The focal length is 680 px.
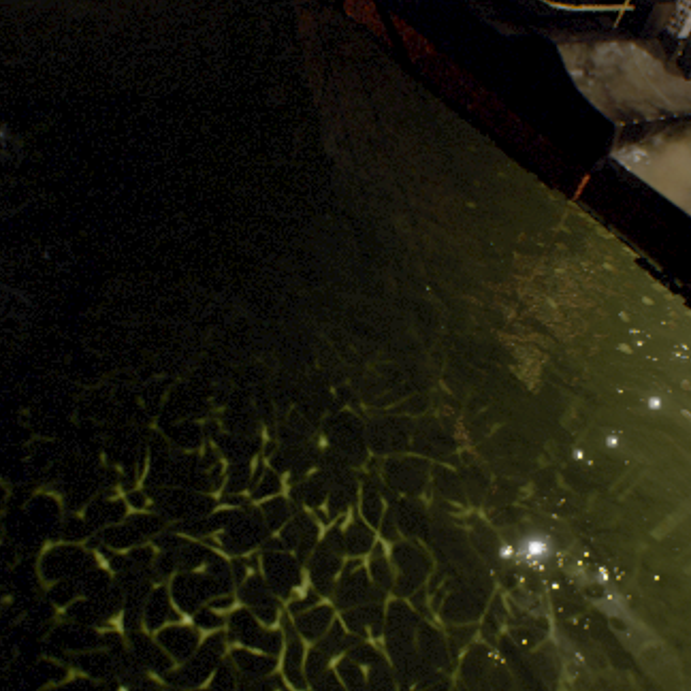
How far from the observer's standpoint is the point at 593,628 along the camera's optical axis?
8.86 metres

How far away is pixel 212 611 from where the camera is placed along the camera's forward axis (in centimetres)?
840

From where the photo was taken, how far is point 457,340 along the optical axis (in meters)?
11.4

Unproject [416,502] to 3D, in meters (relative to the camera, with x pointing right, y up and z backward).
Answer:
(1.05, -2.32, -9.88)

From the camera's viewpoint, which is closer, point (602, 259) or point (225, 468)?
point (602, 259)

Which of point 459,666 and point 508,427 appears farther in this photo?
point 508,427

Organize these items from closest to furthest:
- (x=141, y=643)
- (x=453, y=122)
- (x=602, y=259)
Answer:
(x=141, y=643) < (x=602, y=259) < (x=453, y=122)

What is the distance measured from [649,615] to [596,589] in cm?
72

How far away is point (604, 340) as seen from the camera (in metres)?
9.41

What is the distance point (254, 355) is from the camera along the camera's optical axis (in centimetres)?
1147

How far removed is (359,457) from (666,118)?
6.18 m

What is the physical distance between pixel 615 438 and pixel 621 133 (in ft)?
13.1

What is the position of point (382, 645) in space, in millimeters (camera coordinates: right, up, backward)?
(475, -3802, -8440)

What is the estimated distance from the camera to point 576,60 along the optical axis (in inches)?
344

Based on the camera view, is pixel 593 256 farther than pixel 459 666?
Yes

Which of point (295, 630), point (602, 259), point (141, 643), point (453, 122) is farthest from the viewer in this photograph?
point (453, 122)

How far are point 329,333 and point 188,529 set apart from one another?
4279mm

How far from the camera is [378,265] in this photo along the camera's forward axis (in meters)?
12.7

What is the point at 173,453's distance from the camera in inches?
385

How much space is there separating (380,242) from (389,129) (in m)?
2.02

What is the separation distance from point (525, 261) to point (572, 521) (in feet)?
12.5

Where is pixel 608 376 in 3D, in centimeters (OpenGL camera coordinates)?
(367, -46, -951)

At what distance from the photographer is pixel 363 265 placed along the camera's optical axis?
12689mm
